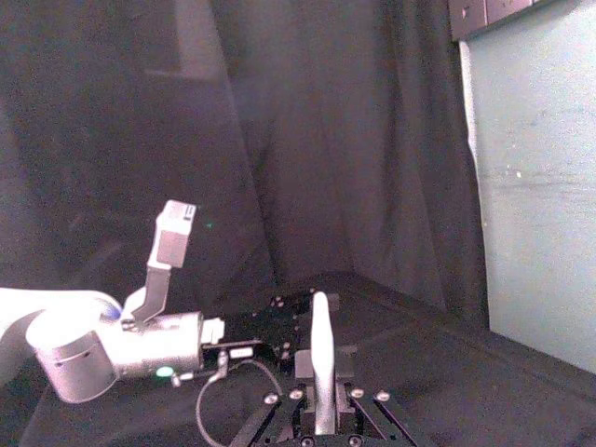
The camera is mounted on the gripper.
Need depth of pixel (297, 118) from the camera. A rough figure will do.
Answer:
79 cm.
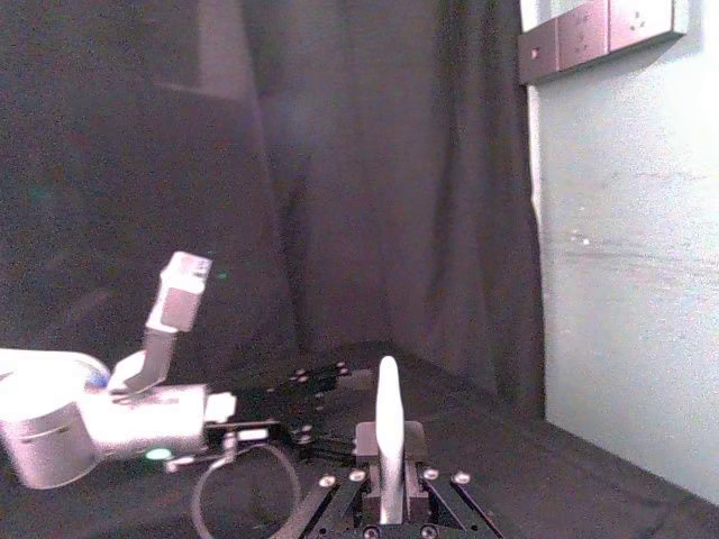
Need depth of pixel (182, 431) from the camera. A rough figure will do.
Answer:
35 cm.
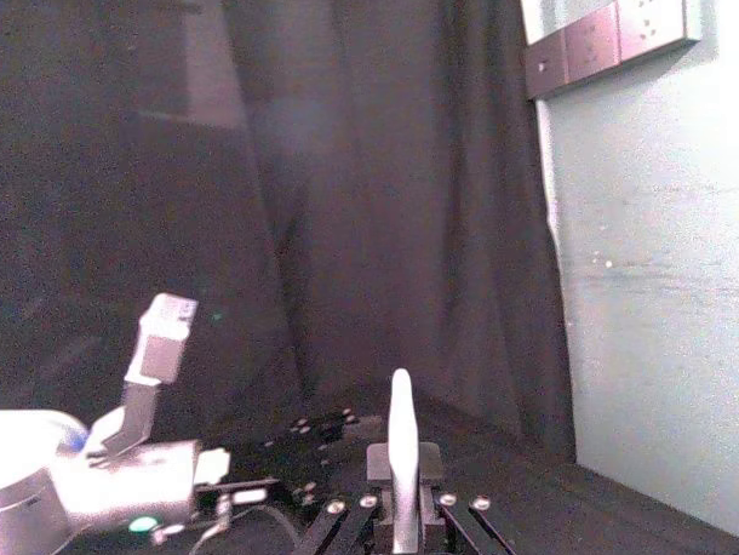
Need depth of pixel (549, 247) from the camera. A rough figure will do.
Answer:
84 cm.
